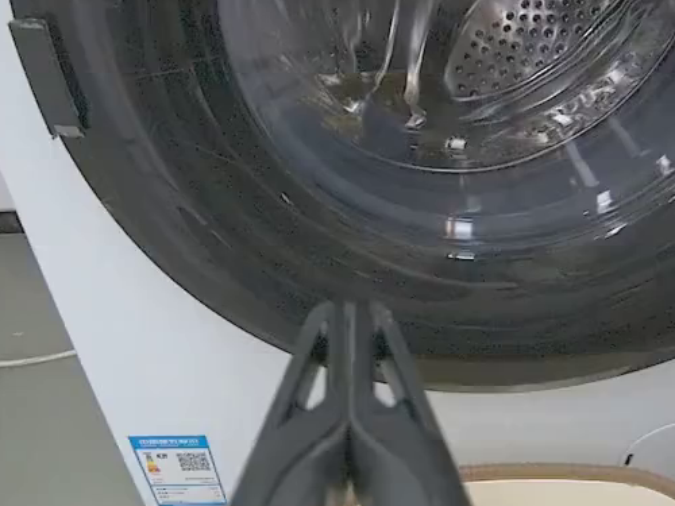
In camera coordinates, the spot at (143, 354) has a depth of 50.2cm.
The additional distance from the camera to the spot at (169, 471), beyond the spot at (300, 16), is 20.7cm.
The spot at (154, 270) appears at a camera distance of 45.4cm.
Relative to the camera, the spot at (338, 254) sits at a depth of 41.5cm.
The offset in depth of the spot at (35, 367) relative to the spot at (45, 226) is 42.7cm.
